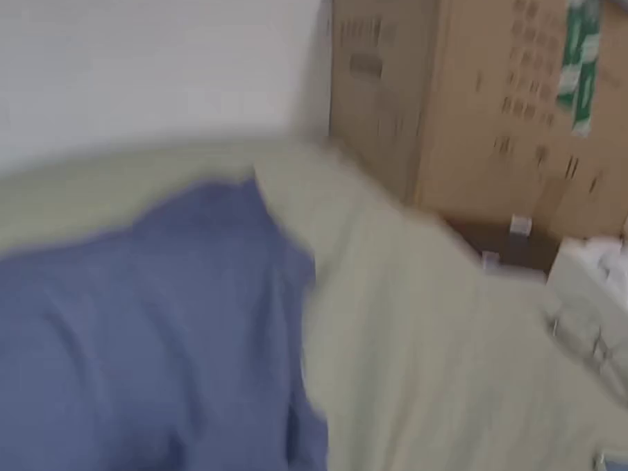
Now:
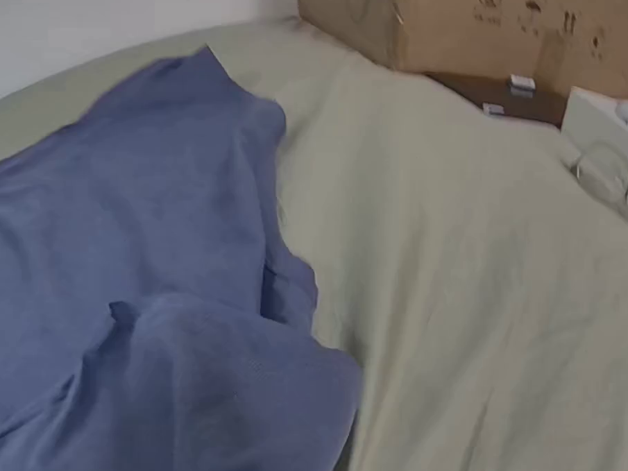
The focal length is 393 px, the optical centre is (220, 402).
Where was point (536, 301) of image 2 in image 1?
[500, 452]
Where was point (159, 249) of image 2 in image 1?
[209, 384]
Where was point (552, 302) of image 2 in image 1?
[512, 453]
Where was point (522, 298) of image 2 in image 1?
[488, 450]
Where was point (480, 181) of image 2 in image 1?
[469, 340]
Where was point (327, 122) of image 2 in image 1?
[349, 270]
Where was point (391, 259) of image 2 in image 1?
[389, 413]
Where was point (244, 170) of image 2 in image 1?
[280, 318]
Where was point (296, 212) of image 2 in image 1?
[317, 361]
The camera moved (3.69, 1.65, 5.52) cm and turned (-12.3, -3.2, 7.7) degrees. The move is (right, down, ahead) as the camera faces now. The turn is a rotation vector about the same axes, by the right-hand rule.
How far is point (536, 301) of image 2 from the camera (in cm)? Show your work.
In image 1: (500, 452)
Lens distortion: too large to triangulate
Depth by eye: about 17.9 cm
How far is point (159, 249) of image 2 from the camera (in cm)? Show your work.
In image 1: (209, 384)
Lens distortion: too large to triangulate
Depth by eye: about 21.3 cm
